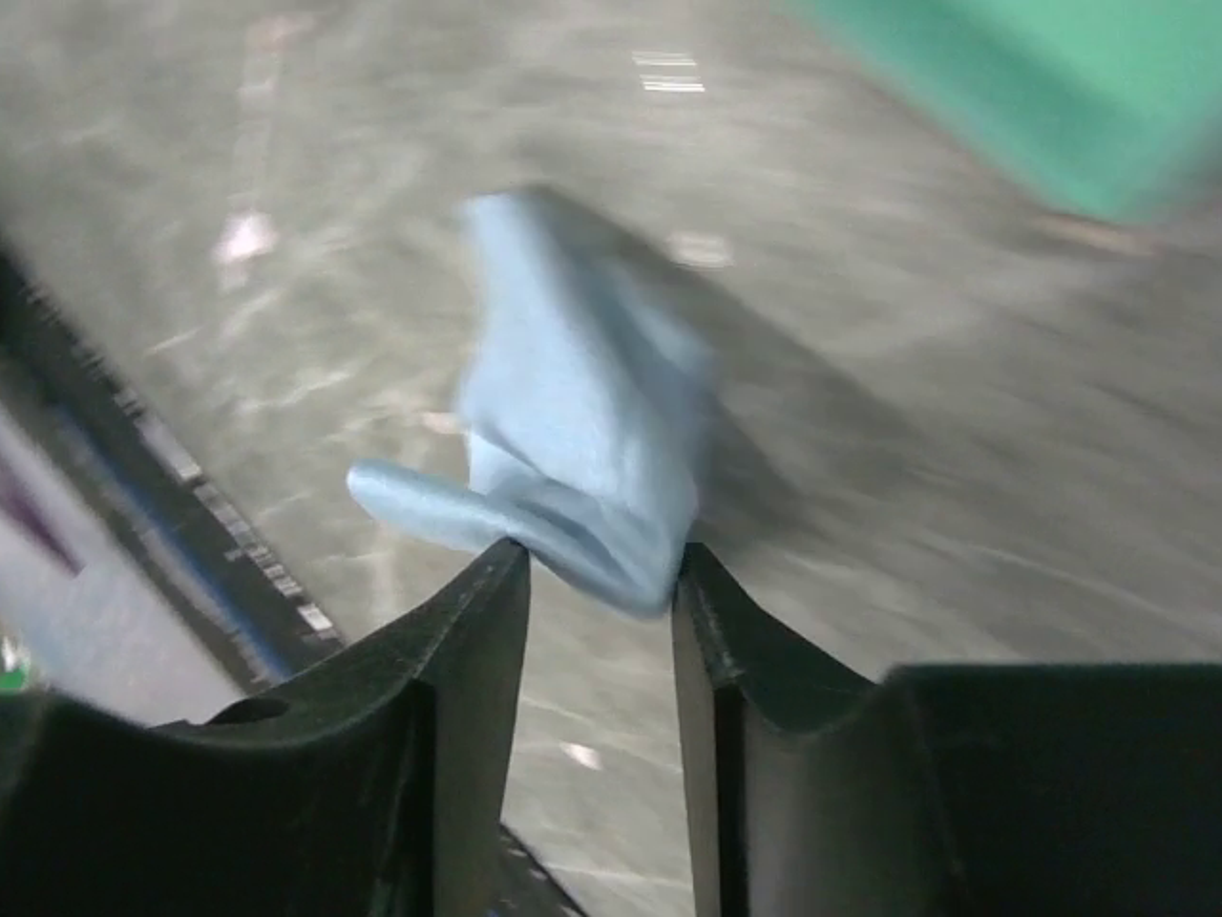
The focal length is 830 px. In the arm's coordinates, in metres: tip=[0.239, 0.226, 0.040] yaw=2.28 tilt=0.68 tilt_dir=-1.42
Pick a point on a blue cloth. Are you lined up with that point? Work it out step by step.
Blue cloth: at (585, 390)
Going straight down, the gripper lands at: (599, 558)
Error right in the picture ≈ -0.012 m
Error up in the picture ≈ 0.025 m
Picture right, in the arm's axes = (cos(yaw), sin(yaw)) = (cos(2.28), sin(2.28)) = (-0.651, 0.759)
Picture up, in the arm's axes = (-sin(yaw), cos(yaw)) = (-0.759, -0.651)
Move = error right * picture right + error up * picture up = -0.012 * (-0.651, 0.759) + 0.025 * (-0.759, -0.651) = (-0.011, -0.025) m
Target = tip + move = (0.239, 0.226) + (-0.011, -0.025) = (0.228, 0.201) m
Distance to move = sqrt((-0.011)^2 + (-0.025)^2) = 0.027 m
Lined up (within 0.02 m)? 0.027 >= 0.02, so no
